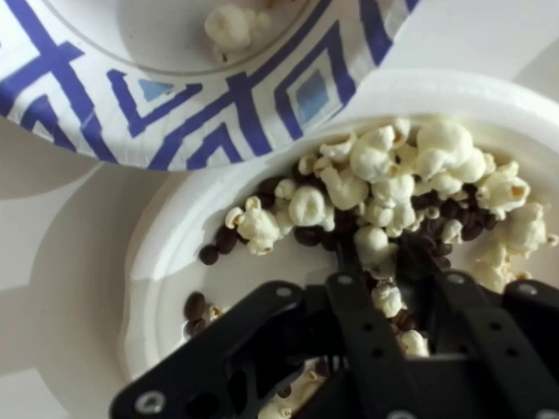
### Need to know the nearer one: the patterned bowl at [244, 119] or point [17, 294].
patterned bowl at [244, 119]

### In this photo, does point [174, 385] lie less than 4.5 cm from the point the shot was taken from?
no

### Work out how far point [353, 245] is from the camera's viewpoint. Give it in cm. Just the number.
15.6

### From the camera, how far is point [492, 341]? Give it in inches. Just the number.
3.5

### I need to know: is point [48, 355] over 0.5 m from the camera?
no

